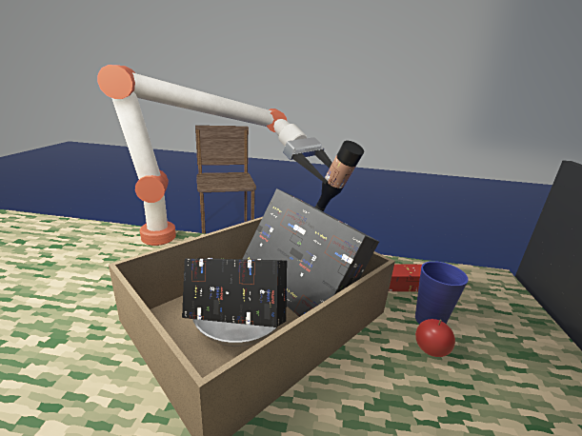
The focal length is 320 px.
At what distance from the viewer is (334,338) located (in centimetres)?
52.1

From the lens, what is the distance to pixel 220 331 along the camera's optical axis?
55.4cm

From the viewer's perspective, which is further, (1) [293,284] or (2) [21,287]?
(2) [21,287]

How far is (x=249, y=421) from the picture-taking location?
1.384 ft

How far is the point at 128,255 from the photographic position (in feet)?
2.529

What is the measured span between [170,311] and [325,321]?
0.303 metres

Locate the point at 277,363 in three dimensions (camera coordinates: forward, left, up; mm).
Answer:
(423, 18, -193)

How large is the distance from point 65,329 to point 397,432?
0.551 m

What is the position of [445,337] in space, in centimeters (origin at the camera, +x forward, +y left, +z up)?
(51.8, -24.9, -19.4)

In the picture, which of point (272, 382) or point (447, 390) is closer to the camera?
point (272, 382)

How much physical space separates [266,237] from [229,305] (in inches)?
6.77

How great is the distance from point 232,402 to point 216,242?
33.5 cm

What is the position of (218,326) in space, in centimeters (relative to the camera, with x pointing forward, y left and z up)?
(56.7, 12.9, -19.4)

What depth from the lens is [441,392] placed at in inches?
18.97

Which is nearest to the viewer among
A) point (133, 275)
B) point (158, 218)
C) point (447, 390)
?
point (447, 390)

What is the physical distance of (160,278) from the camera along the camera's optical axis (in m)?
0.593

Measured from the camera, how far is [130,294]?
1.501ft

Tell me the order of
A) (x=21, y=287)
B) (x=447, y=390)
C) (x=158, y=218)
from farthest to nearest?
(x=158, y=218) > (x=21, y=287) > (x=447, y=390)

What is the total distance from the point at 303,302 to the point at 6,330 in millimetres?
507

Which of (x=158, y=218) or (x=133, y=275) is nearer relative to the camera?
(x=133, y=275)

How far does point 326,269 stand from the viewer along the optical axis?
530 mm

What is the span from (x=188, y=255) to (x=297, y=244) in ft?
0.719

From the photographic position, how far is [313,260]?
548 mm
